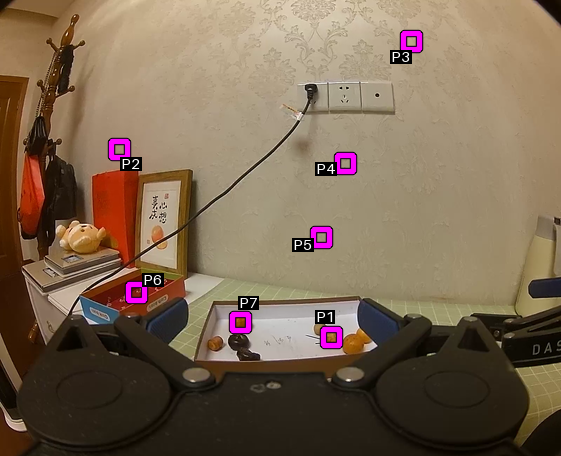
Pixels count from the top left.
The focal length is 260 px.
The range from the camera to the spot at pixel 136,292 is 667 millimetres.
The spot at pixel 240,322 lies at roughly 499 millimetres from the camera.
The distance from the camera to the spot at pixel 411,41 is 498 millimetres.
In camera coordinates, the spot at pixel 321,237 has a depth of 704 millimetres.
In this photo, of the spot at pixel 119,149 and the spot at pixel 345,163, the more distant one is the spot at pixel 119,149.
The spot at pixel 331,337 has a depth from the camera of 452 millimetres.
